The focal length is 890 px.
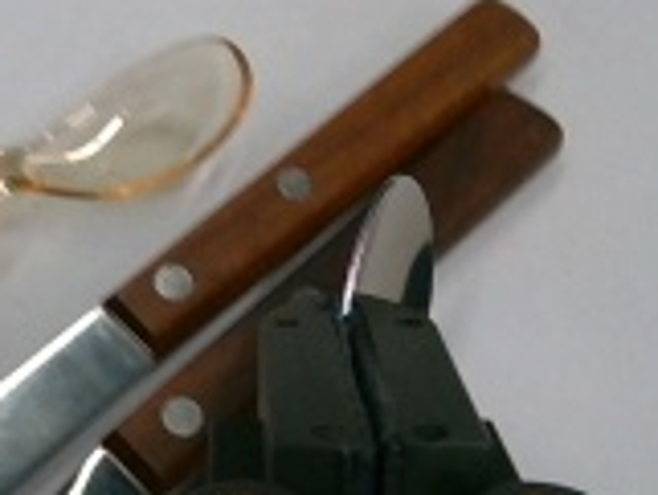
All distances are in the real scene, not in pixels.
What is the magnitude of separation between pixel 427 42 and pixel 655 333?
6.8 centimetres

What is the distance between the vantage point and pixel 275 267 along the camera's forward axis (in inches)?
5.78

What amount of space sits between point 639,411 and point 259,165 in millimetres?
79

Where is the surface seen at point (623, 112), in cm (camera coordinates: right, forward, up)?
(5.8, 18.5, 2.7)

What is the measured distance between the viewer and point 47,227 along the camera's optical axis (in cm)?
15.3

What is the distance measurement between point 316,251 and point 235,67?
0.050 m

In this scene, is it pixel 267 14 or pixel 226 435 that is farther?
pixel 267 14

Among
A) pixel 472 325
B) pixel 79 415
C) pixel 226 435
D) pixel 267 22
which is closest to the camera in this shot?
pixel 226 435

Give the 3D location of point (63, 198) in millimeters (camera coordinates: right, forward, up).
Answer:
(-48, 157, 9)

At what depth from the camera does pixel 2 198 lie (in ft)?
0.508

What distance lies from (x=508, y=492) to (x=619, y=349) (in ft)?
0.293

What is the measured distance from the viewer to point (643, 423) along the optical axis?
148 mm

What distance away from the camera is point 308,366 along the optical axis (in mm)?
90

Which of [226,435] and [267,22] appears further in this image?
[267,22]

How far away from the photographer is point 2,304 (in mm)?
144

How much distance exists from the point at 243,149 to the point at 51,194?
3.7 cm

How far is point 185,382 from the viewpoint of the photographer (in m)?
0.131

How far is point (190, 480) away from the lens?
125 mm

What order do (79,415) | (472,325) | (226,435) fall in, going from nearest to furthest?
(226,435) < (79,415) < (472,325)

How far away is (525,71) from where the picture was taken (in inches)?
7.40

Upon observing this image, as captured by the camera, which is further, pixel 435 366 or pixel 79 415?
pixel 79 415

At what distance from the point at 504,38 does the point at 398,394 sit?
0.110 metres

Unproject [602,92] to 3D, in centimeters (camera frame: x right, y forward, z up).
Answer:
(5.5, 18.8, 3.1)
